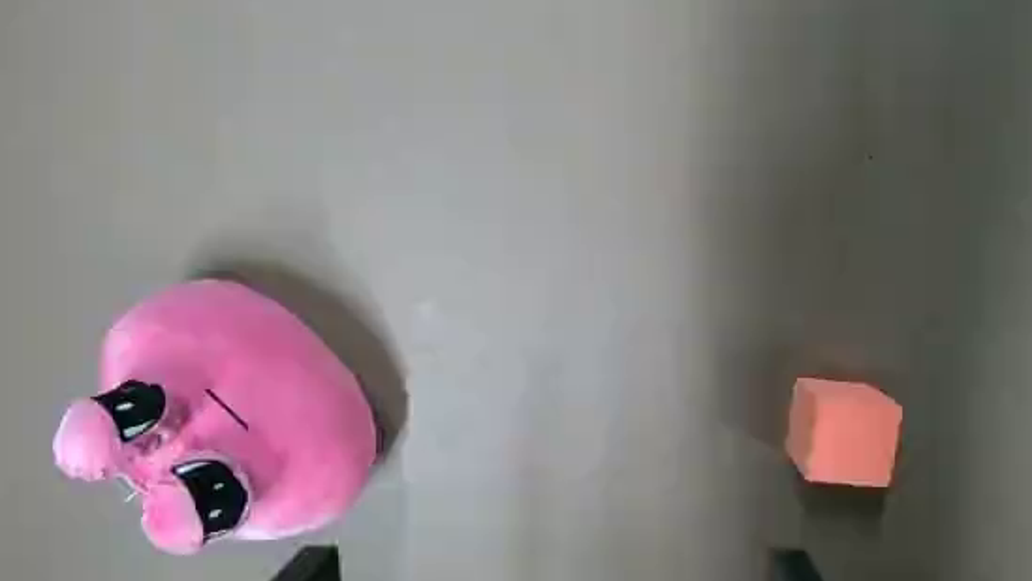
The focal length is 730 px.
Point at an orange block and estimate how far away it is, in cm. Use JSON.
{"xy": [844, 431], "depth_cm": 50.6}
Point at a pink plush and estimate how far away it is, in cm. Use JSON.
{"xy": [217, 435], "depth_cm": 43.2}
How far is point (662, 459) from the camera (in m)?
0.579
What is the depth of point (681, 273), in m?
0.550
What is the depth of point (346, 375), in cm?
53.4
